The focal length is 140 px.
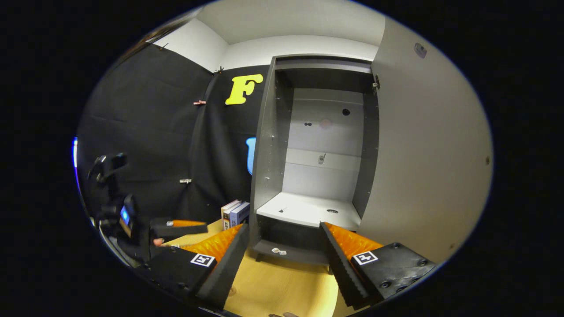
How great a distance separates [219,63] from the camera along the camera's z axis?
3.310 ft

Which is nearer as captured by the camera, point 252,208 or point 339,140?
point 252,208

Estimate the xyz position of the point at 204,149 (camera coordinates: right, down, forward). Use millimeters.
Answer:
(-583, -109, 935)

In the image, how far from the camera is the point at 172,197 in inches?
30.01

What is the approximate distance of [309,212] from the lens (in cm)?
44.5

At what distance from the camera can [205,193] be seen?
941mm

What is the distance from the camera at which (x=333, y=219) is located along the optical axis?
392mm

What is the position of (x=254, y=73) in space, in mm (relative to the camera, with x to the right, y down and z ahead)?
(-226, -789, 888)

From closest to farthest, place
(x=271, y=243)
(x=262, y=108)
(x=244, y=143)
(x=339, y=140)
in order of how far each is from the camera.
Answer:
(x=262, y=108) → (x=271, y=243) → (x=339, y=140) → (x=244, y=143)

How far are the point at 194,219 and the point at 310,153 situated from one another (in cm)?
108.5

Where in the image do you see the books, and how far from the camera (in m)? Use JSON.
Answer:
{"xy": [235, 213], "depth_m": 0.531}

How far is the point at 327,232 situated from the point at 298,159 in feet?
1.756

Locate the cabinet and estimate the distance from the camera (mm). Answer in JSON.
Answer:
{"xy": [317, 154], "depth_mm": 617}

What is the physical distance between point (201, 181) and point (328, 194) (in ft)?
2.926

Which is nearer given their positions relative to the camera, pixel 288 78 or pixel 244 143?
pixel 288 78

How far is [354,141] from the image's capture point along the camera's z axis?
563mm

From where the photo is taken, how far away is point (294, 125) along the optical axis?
0.649m

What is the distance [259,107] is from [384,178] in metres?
0.834

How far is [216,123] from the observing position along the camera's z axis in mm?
906
